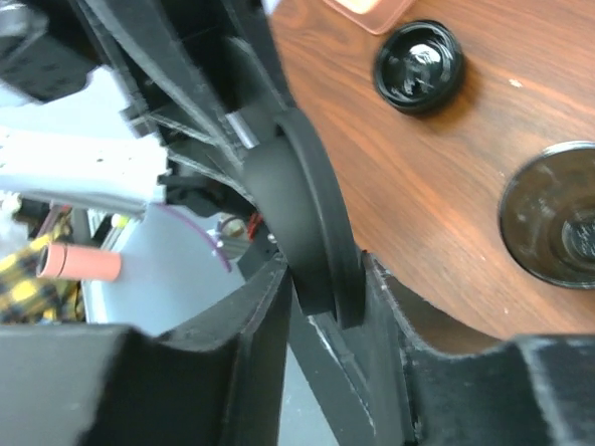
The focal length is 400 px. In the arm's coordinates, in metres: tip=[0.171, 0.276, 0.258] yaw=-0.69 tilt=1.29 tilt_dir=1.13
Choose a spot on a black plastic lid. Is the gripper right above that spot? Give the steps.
Black plastic lid: at (418, 69)
Where the gripper would land: (520, 304)
Gap right in the image ≈ -0.052 m
Gap up in the image ≈ 0.232 m
Image right, in the arm's axes = (cos(yaw), sin(yaw)) = (cos(-0.69), sin(-0.69)) = (0.771, -0.637)
Image up, in the arm's axes = (-sin(yaw), cos(yaw)) = (0.637, 0.771)
Move = gap right · image right + gap up · image up = -0.052 · (0.771, -0.637) + 0.232 · (0.637, 0.771) = (0.108, 0.212) m
New position = tip + move = (0.171, 0.276) + (0.108, 0.212) = (0.279, 0.488) m
Length of the move = √(0.108² + 0.212²) = 0.238 m
Lined up (within 0.02 m)? 0.238 ≥ 0.02, so no
